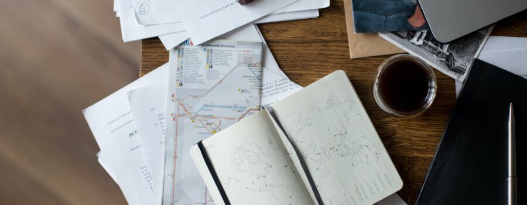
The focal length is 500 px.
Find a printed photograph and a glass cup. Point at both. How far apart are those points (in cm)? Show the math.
Printed photograph: pixel (440, 51), depth ≈ 78.0 cm
Glass cup: pixel (404, 86), depth ≈ 74.9 cm
Gap across the image ≈ 8.3 cm
Depth gap = 78.0 - 74.9 = 3.1 cm
Distance = sqrt(gap across the image^2 + depth gap^2) = sqrt(8.3^2 + 3.1^2) = 8.9 cm
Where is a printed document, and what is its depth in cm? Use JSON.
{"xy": [270, 65], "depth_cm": 79.0}
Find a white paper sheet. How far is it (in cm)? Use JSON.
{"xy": [289, 16], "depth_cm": 78.7}
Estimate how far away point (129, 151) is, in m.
0.819
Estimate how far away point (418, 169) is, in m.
0.779
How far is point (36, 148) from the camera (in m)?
1.063
